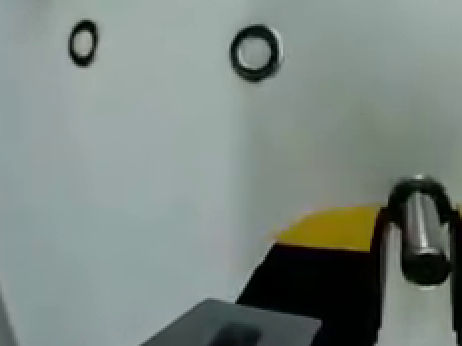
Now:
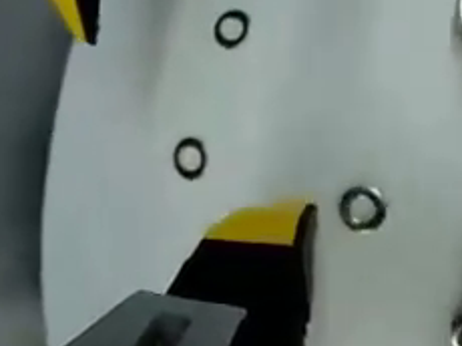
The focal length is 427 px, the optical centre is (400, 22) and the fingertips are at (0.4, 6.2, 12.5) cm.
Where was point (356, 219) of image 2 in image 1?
[249, 66]
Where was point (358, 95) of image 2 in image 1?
out of view
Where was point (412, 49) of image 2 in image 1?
out of view
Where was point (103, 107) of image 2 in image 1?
[10, 25]
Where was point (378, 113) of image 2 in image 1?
out of view
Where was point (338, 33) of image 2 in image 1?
out of view
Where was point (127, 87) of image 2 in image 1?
out of view
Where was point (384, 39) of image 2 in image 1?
out of view
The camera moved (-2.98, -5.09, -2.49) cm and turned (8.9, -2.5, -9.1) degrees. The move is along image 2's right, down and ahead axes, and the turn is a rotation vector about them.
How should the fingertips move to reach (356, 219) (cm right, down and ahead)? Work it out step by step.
Same point in image 1: (249, 66)
Lens distortion: too large to triangulate
Estimated depth ≈ 16.0 cm
Right of the camera ≈ -1.8 cm
Down from the camera ≈ 8.0 cm
From the fingertips = (right, down, depth) − fingertips = (-1.8, 8.0, 16.0) − (0.4, 6.2, 12.5) = (-2.2, 1.8, 3.5) cm
Between the fingers? no
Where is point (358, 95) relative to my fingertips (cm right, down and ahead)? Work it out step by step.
Same point in image 1: out of view, so can't triangulate
Estimated depth ≈ 17.8 cm
Right of the camera = (x − centre x) × depth / focal length = (358 − 400) × 17.8 / 427 = -1.8 cm
Down from the camera = (y − centre y) × depth / focal length = (95 − 22) × 17.8 / 427 = 3.0 cm
From the fingertips = (right, down, depth) − fingertips = (-1.8, 3.0, 17.8) − (0.4, 6.2, 12.5) = (-2.2, -3.2, 5.3) cm
Between the fingers? no
